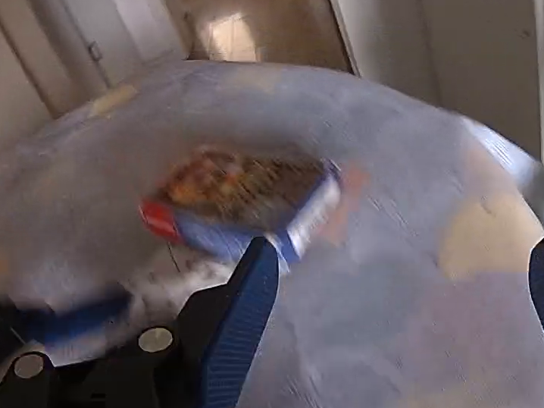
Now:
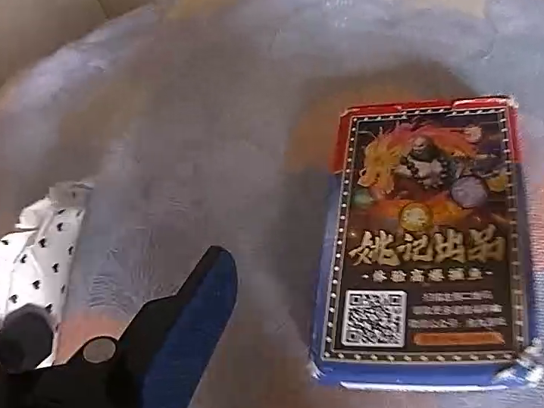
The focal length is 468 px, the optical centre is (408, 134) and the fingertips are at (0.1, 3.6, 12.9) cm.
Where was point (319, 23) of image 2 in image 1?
[177, 111]
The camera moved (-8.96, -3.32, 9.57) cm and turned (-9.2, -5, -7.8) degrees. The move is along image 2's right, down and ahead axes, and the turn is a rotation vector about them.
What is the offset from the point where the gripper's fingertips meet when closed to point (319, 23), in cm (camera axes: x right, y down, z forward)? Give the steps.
In image 1: (177, 111)
Lens distortion: too large to triangulate
Depth by eye ≈ 21.7 cm
Right of the camera ≈ -4.3 cm
Down from the camera ≈ -5.3 cm
From the fingertips = (right, down, depth) - fingertips = (-4.3, -5.3, 21.7) - (0.1, 3.6, 12.9) = (-4.4, -8.9, 8.8) cm
Would the fingertips close on that exact spot? no
